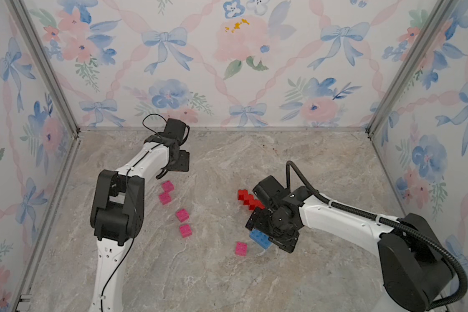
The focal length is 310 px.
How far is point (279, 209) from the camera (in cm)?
67.8
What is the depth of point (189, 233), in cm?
95.1
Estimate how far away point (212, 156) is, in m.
1.150
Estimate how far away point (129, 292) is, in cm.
84.7
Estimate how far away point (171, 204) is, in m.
1.019
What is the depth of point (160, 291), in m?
0.849
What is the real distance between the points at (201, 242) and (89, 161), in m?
0.516
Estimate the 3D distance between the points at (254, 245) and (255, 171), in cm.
28.4
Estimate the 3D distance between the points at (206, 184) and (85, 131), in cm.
54.9
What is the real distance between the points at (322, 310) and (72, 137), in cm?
107.6
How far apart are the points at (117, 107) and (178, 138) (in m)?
0.494
